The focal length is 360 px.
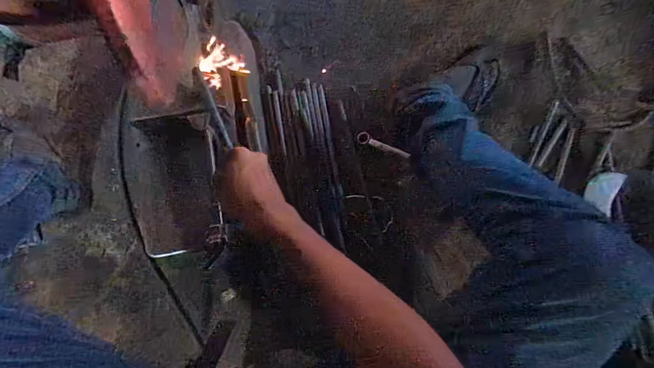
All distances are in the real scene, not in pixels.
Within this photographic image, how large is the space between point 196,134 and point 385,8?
0.468 meters

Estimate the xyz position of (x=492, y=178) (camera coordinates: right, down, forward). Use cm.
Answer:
(25.4, -0.9, 56.0)

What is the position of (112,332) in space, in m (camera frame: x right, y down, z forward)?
(-0.432, 0.297, 0.710)

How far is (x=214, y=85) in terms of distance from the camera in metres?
0.587

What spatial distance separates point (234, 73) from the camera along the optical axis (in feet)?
2.283

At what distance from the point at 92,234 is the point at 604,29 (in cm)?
94.4

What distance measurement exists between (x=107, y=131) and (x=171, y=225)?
25.9 centimetres

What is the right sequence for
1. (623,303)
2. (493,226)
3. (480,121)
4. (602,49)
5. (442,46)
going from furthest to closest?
(442,46)
(480,121)
(493,226)
(602,49)
(623,303)

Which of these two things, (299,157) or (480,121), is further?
(299,157)

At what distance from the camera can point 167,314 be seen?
2.320ft

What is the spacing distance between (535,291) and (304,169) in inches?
18.28

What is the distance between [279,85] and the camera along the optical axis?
0.779m

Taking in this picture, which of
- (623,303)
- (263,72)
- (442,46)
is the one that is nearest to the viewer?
(623,303)

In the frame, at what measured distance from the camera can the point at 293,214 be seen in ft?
1.349

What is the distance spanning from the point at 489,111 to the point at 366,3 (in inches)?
14.00

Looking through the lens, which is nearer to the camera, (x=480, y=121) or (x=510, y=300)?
(x=510, y=300)

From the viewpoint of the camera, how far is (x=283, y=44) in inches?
31.20

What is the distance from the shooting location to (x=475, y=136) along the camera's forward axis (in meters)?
0.609

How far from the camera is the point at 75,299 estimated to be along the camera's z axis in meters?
0.720

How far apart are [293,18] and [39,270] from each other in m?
0.750

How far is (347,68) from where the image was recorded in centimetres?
77.9

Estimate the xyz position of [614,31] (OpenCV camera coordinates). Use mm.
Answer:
(349, -185, 450)

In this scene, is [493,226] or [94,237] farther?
[94,237]
